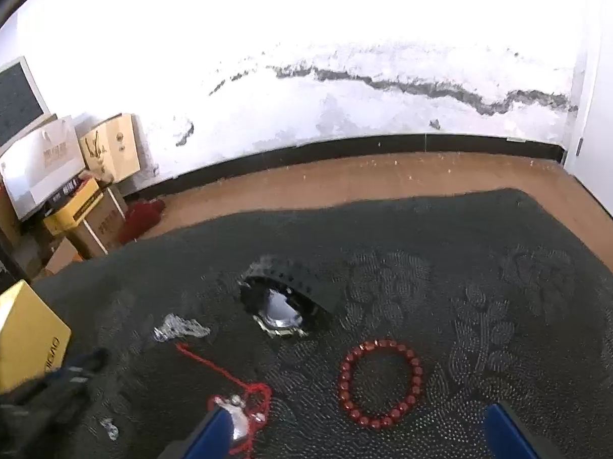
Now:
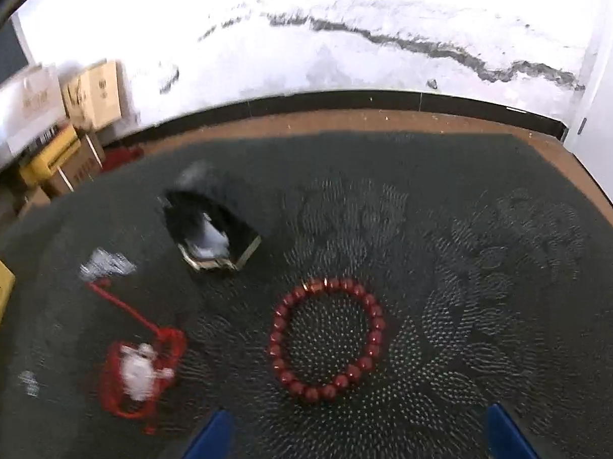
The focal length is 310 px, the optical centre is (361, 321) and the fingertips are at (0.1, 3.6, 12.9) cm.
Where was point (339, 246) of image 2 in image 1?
[381, 312]
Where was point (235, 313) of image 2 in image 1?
[308, 369]
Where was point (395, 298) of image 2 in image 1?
[428, 350]
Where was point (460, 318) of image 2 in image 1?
[475, 361]
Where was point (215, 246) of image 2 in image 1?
[287, 318]
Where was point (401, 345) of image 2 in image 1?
[434, 384]
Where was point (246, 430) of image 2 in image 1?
[328, 454]
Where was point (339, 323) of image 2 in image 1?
[388, 372]
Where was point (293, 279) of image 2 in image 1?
[350, 341]
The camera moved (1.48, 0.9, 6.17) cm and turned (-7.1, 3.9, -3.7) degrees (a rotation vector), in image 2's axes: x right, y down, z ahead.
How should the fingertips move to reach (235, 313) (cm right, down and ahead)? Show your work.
In image 1: (308, 369)
Lens distortion: too large to triangulate
Depth by eye ≈ 16.5 cm
Right of the camera ≈ -7.1 cm
Down from the camera ≈ -0.4 cm
Offset = (right, down, depth) - fingertips = (-7.1, -0.4, 16.5) - (0.1, 3.6, 12.9) = (-7.2, -4.0, 3.6) cm
Is that point where the fingertips would close? no
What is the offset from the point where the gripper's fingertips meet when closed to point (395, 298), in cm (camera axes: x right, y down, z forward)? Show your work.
In image 1: (428, 350)
Lens distortion: too large to triangulate
Depth by eye ≈ 17.1 cm
Right of the camera = (x - centre x) · depth / focal length = (395 - 361) · 17.1 / 310 = 1.9 cm
Down from the camera = (y - centre y) · depth / focal length = (298 - 321) · 17.1 / 310 = -1.3 cm
Offset = (right, down, depth) - fingertips = (1.9, -1.3, 17.1) - (0.1, 3.6, 12.9) = (1.8, -4.9, 4.2) cm
Is that point where the fingertips would close? no
